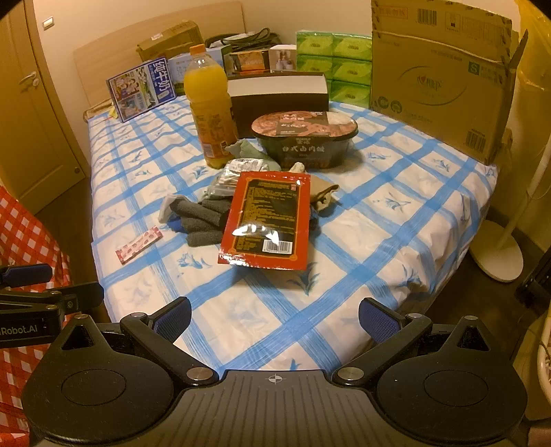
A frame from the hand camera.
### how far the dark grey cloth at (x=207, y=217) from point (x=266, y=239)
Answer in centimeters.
11.9 cm

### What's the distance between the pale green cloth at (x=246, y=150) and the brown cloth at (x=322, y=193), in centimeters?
18.8 cm

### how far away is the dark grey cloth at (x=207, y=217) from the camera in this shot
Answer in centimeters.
39.2 cm

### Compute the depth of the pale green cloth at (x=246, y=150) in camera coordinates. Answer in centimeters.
48.8 cm

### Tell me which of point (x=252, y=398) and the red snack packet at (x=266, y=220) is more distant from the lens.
the red snack packet at (x=266, y=220)

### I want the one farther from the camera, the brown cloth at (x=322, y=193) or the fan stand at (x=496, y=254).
the fan stand

